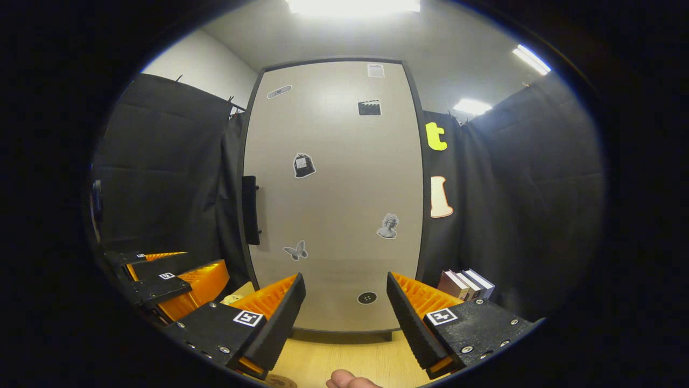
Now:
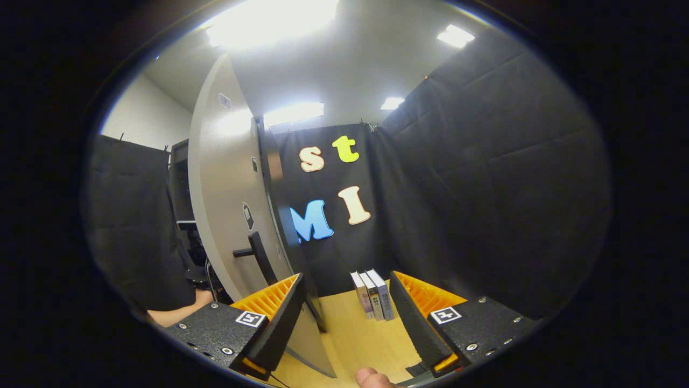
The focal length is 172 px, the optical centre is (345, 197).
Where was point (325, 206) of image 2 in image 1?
hidden
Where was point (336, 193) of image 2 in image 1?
hidden
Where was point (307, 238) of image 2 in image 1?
hidden
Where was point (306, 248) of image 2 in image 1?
hidden
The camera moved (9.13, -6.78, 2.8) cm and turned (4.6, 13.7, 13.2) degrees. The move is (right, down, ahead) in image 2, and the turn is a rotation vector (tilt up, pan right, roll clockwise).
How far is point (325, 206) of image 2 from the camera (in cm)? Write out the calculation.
Match in image 1: hidden, so can't triangulate
Depth by eye ~ 114.2 cm
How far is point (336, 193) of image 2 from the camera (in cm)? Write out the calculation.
Match in image 1: hidden, so can't triangulate
Depth by eye ~ 119.3 cm
